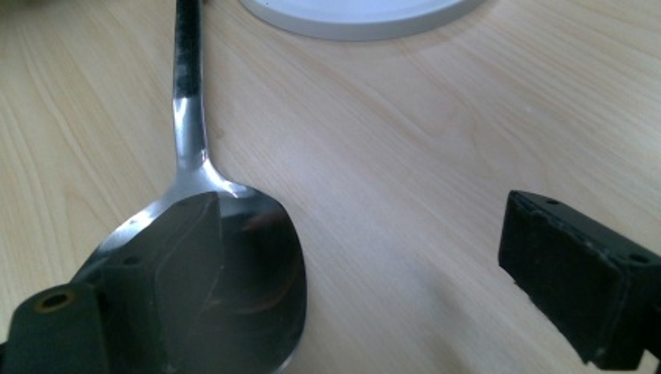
direct distance the spot at pixel x=144, y=223–the spot at pixel x=239, y=88 (centimeters) = 9.1
depth to the spot at pixel x=25, y=257 (centimeters) = 15.8
the spot at pixel x=368, y=72 vs the spot at pixel x=513, y=150 depth delta (centimeters) = 3.2
farther-by the spot at pixel x=239, y=88 vs the spot at pixel x=144, y=223 (centimeters) = 4.1
the spot at pixel x=468, y=150 range from camera (centimeters) = 16.4
point-to-point distance the spot at pixel x=468, y=150–the spot at pixel x=25, y=257 (centimeters) = 21.7
the spot at pixel x=303, y=257 z-depth (centimeters) = 14.6
